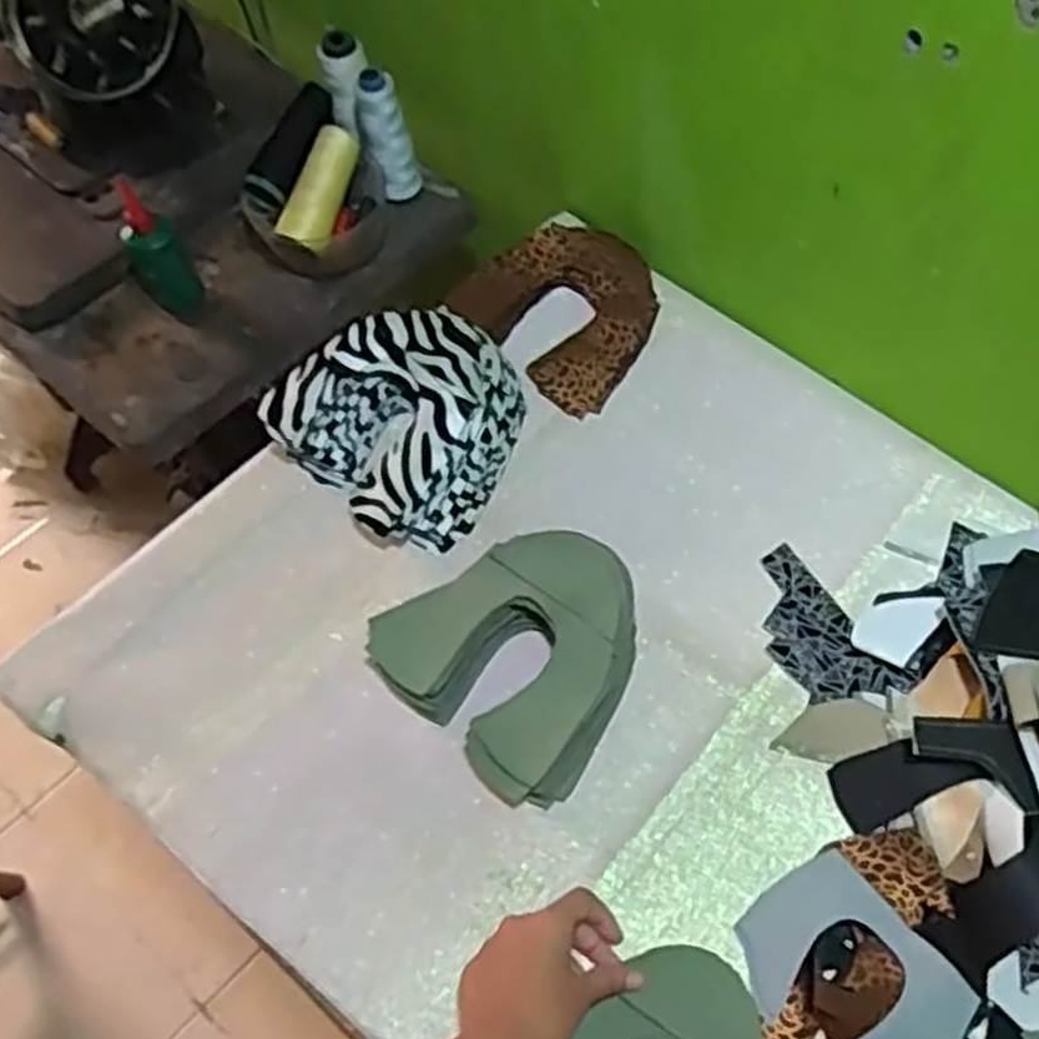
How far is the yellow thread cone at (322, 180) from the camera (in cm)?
86.2
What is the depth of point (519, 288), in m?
0.832
